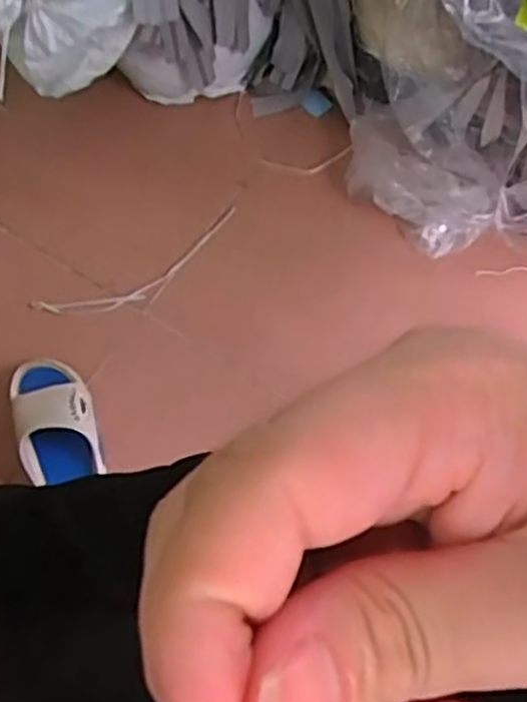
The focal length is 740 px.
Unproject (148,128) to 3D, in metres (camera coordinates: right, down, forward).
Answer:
(-0.170, -0.328, 1.117)

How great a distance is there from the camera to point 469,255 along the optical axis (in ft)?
3.406

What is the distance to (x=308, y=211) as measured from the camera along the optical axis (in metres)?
1.078

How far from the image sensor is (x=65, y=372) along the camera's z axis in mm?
990

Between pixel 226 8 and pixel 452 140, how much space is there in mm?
352

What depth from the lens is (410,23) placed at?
97.2 centimetres

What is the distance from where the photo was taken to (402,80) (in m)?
0.996

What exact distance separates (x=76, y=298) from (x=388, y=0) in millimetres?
589

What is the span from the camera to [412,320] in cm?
100.9

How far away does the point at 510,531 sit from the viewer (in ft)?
0.419

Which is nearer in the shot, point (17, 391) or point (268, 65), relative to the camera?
point (17, 391)

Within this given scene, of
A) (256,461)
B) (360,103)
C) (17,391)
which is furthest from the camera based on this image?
(360,103)

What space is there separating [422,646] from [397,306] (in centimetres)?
93.4

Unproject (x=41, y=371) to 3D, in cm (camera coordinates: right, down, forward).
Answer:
(-29.6, 2.7, 98.6)

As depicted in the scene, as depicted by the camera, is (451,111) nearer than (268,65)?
Yes

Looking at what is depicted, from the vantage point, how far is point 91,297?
105.5 cm

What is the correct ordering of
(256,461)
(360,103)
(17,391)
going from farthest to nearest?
(360,103) → (17,391) → (256,461)

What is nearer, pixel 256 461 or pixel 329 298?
pixel 256 461

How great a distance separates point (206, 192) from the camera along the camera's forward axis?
1091mm

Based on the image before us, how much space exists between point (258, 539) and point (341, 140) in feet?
3.470

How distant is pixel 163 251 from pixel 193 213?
71 millimetres

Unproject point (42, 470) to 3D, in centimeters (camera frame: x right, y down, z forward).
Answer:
(-28.3, 15.3, 94.0)

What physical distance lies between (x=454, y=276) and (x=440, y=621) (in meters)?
0.972
